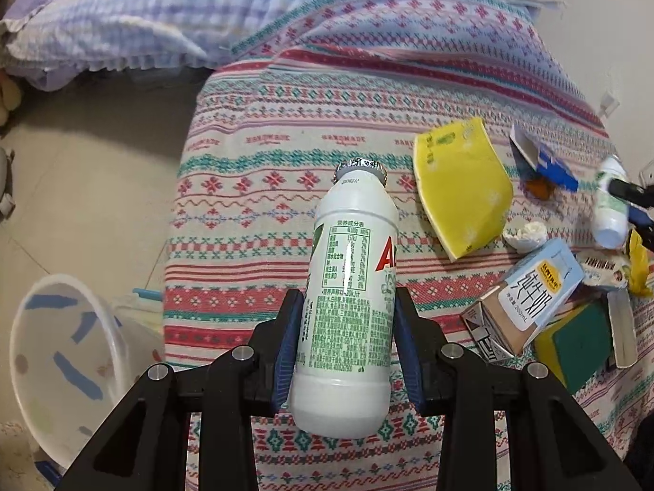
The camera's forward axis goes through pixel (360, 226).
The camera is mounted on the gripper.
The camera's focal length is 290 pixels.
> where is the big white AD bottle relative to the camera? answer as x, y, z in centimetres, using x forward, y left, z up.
9.4, 0.0, -2.4
